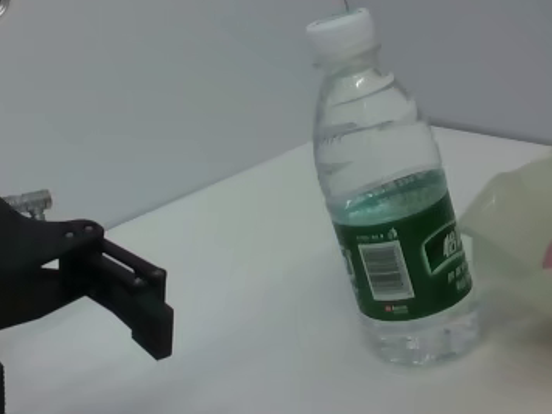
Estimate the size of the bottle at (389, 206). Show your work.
Physical span ≈ 17.9 cm
Endpoints: (339, 16), (431, 364)
Span in pixels = sqrt((431 - 339)^2 + (364 - 16)^2) = 360 px
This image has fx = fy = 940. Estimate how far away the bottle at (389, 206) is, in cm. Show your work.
Distance = focal length * physical span / span in pixels = 940 * 17.9 / 360 = 46.7 cm
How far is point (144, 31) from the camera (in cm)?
85.2
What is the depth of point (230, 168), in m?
0.909
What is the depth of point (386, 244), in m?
0.453
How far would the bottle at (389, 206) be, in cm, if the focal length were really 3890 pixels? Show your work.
Distance = focal length * physical span / span in pixels = 3890 * 17.9 / 360 = 193.4 cm
